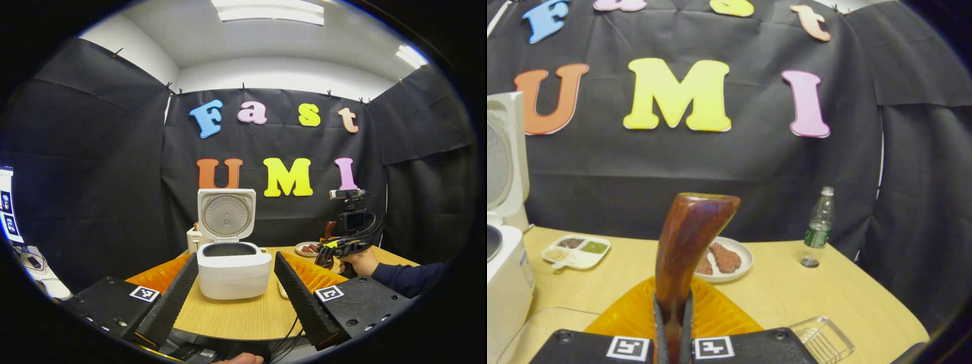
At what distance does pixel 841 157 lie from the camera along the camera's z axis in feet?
2.837

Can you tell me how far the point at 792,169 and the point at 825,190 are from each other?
27.4cm

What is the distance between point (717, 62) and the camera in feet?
2.283

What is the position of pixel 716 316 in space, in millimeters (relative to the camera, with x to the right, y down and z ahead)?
(-2, 69, 84)

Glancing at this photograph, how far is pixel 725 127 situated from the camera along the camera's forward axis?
0.730m

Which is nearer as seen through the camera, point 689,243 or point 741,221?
point 689,243

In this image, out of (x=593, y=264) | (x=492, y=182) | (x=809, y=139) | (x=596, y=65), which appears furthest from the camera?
(x=809, y=139)

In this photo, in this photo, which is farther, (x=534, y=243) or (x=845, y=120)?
(x=845, y=120)

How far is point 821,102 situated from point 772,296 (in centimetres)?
79.5

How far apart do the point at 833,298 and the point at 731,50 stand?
917mm

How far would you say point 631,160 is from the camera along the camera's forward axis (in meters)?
0.649

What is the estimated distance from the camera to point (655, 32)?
61.2 centimetres

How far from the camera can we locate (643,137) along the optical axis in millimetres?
655

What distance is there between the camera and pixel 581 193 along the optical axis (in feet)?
1.979

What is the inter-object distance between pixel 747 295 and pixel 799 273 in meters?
0.178

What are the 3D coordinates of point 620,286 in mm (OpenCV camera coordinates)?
(-206, 241, 359)

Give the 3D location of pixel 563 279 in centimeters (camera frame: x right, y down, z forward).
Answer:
(-32.8, 23.5, 32.0)

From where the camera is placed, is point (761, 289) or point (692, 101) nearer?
point (761, 289)

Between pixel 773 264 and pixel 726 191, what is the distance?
318mm

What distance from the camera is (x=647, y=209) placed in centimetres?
68.0

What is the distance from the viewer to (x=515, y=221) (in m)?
0.403

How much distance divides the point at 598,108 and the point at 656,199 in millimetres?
403

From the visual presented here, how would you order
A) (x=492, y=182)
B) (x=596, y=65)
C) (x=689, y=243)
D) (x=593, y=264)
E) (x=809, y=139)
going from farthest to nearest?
1. (x=809, y=139)
2. (x=596, y=65)
3. (x=593, y=264)
4. (x=492, y=182)
5. (x=689, y=243)
